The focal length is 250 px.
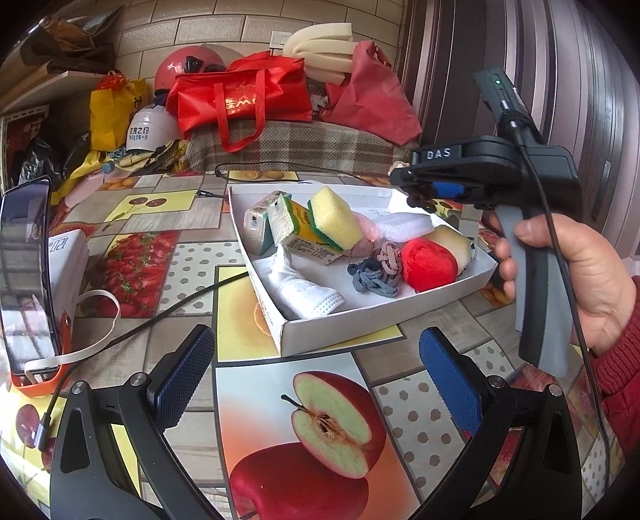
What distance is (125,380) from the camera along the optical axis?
0.387ft

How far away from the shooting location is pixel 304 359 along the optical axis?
0.168m

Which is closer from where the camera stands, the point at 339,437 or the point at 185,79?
the point at 339,437

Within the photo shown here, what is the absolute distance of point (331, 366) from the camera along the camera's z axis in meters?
0.167

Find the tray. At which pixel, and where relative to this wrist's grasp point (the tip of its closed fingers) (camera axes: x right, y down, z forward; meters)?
(340, 328), offset (0.017, 0.012, 0.038)

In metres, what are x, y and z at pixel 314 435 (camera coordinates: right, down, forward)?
(-0.001, 0.104, 0.122)

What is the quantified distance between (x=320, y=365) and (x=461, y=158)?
0.545 ft

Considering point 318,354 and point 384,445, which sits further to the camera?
point 318,354

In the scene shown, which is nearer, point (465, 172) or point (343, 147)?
point (465, 172)

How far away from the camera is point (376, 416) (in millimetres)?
137

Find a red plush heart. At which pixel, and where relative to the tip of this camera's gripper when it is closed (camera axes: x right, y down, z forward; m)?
(428, 264), offset (0.109, -0.032, 0.093)

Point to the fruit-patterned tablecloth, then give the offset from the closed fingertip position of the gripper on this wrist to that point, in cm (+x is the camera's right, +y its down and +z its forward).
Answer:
(304, 420), offset (-0.7, 6.3, -0.1)

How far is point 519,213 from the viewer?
115 mm

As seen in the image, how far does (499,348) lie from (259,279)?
244 millimetres

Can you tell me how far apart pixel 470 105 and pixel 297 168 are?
0.679m

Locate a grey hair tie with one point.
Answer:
(374, 280)

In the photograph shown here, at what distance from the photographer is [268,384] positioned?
0.484 ft

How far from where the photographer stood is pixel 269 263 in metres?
0.193

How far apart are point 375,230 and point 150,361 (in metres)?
0.243

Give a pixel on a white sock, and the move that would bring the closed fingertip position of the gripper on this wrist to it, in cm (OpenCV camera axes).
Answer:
[300,284], offset (-1.2, -1.8, 5.1)

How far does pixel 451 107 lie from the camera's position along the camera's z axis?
62.4 centimetres

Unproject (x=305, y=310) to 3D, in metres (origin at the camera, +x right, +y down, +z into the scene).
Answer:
(-0.008, 0.033, 0.166)

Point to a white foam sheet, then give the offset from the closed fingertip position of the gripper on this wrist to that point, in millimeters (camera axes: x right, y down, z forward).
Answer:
(404, 226), offset (93, -72, 117)
